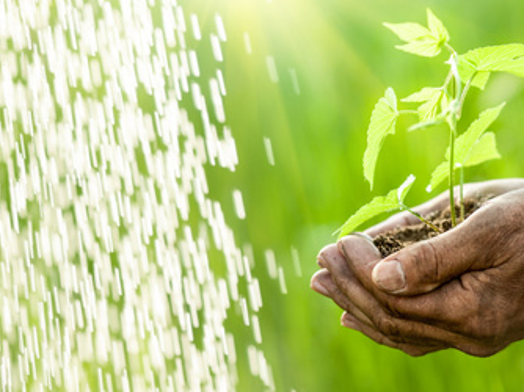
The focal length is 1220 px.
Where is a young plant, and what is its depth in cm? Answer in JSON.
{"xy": [444, 113], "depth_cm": 70.6}
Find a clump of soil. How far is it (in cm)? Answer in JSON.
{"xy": [422, 228], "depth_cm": 81.4}
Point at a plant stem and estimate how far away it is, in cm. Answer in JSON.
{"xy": [451, 143], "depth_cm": 73.4}
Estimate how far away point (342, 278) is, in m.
0.770
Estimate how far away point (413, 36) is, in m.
0.753
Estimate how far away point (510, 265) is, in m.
0.743
